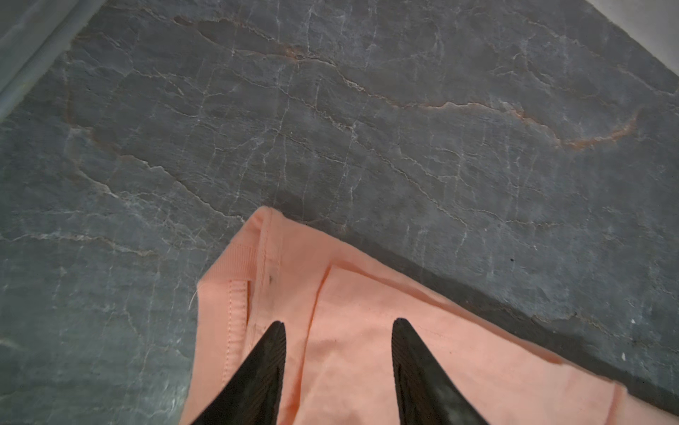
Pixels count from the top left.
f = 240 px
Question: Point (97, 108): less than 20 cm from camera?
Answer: Yes

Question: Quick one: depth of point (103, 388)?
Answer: Approx. 11.8 cm

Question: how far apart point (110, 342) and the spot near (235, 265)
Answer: Approx. 7.1 cm

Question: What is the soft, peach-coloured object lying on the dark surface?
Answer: A piece of cloth

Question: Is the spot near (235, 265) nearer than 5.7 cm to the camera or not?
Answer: No

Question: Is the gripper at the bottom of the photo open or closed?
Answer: The gripper is open, with a gap between its two fingers.

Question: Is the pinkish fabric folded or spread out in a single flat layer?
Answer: Folded

